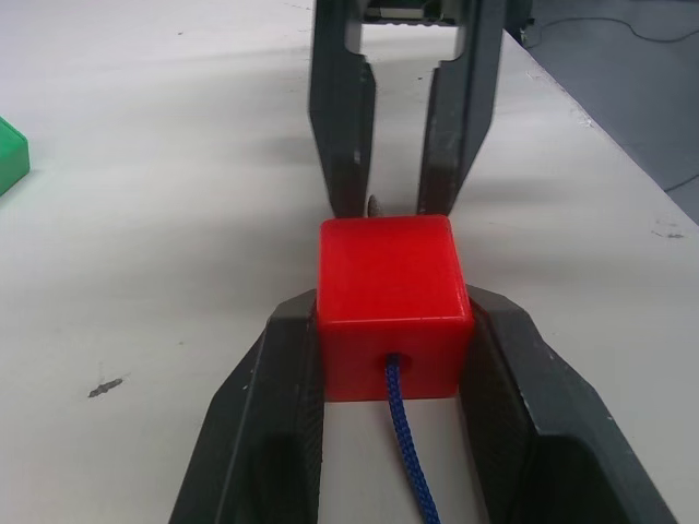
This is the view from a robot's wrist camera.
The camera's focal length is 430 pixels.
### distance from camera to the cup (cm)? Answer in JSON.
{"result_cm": null}

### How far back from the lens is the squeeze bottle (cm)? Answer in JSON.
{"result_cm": null}

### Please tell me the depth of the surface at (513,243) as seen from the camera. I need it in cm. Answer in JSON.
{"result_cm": 12.6}

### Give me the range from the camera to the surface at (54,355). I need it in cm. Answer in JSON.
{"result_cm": 10.9}

